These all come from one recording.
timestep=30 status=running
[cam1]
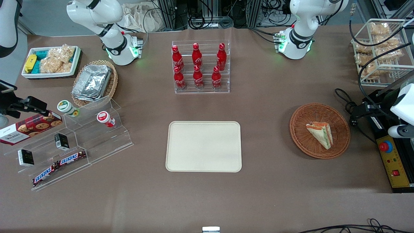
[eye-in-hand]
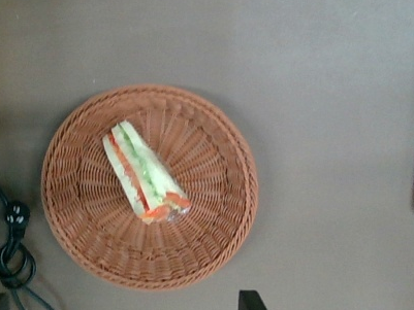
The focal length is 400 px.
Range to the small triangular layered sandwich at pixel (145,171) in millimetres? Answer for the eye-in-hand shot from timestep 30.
491
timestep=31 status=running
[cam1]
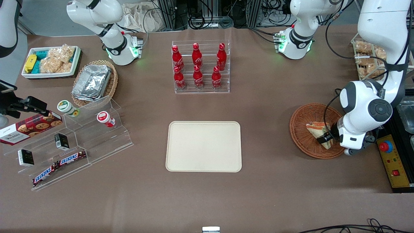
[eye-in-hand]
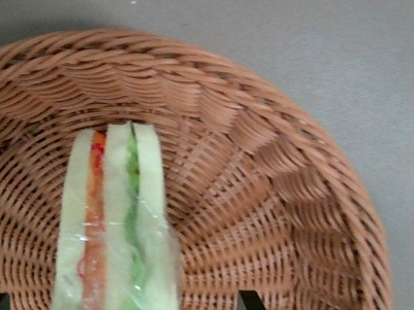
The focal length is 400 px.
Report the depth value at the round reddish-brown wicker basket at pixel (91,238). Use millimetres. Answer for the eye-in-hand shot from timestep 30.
583
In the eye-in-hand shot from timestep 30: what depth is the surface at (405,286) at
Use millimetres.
646
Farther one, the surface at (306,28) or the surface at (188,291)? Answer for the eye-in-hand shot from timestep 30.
surface at (188,291)
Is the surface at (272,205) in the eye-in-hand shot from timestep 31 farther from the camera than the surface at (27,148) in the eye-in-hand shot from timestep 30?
No.
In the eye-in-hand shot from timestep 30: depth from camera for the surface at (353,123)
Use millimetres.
583
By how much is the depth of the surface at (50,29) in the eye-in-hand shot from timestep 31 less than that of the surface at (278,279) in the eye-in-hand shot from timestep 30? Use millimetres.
404
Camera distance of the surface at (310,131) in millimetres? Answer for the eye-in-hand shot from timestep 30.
584
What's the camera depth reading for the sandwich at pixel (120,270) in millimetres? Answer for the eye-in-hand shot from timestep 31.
168
